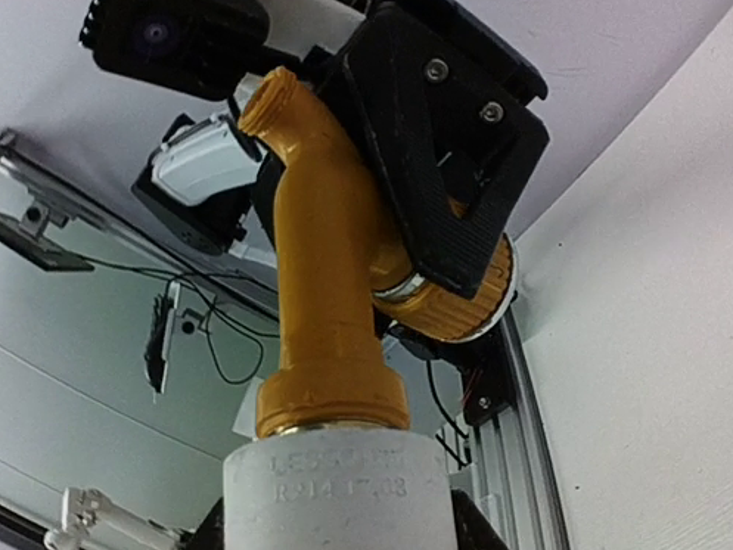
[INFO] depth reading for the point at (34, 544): 268.9 centimeters
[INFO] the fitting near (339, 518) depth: 6.7 centimeters
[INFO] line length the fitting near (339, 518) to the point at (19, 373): 202.3 centimeters
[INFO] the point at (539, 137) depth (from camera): 15.0 centimeters
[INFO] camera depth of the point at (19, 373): 158.1 centimeters
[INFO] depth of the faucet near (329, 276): 9.8 centimeters
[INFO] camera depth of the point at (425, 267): 10.5 centimeters
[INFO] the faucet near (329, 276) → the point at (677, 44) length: 69.6 centimeters
